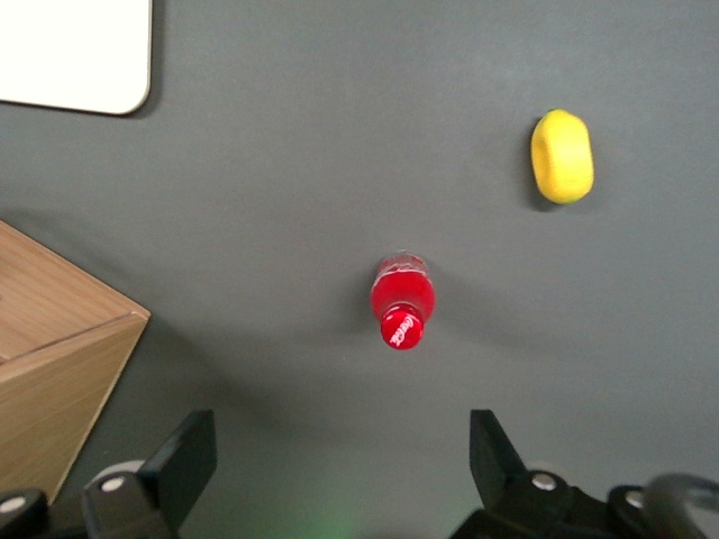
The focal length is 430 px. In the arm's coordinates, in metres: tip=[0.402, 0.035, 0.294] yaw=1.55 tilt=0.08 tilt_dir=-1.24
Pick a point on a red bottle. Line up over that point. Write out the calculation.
Red bottle: pixel (402, 291)
Where the gripper would land: (370, 304)
Offset right in the picture ~ 0.024 m
Offset up in the picture ~ 0.012 m
Picture right, in the arm's axes = (cos(yaw), sin(yaw)) = (cos(1.55), sin(1.55)) = (0.021, 1.000)
Picture up, in the arm's axes = (-sin(yaw), cos(yaw)) = (-1.000, 0.021)
Move = offset right * picture right + offset up * picture up = 0.024 * (0.021, 1.000) + 0.012 * (-1.000, 0.021) = (-0.011, 0.024) m
Target = tip + move = (0.402, 0.035) + (-0.011, 0.024) = (0.391, 0.059) m
Distance to move = sqrt((-0.011)**2 + 0.024**2) = 0.026 m
Already lined up (within 0.02 m)? 0.026 >= 0.02, so no
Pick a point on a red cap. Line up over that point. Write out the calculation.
Red cap: pixel (400, 325)
Where the gripper would land: (370, 304)
Offset right in the picture ~ 0.022 m
Offset up in the picture ~ 0.000 m
Picture right, in the arm's axes = (cos(yaw), sin(yaw)) = (cos(1.55), sin(1.55)) = (0.021, 1.000)
Picture up, in the arm's axes = (-sin(yaw), cos(yaw)) = (-1.000, 0.021)
Move = offset right * picture right + offset up * picture up = 0.022 * (0.021, 1.000) + 0.000 * (-1.000, 0.021) = (0.000, 0.022) m
Target = tip + move = (0.402, 0.035) + (0.000, 0.022) = (0.402, 0.057) m
Distance to move = sqrt(0.000**2 + 0.022**2) = 0.022 m
Already lined up (within 0.02 m)? 0.022 >= 0.02, so no
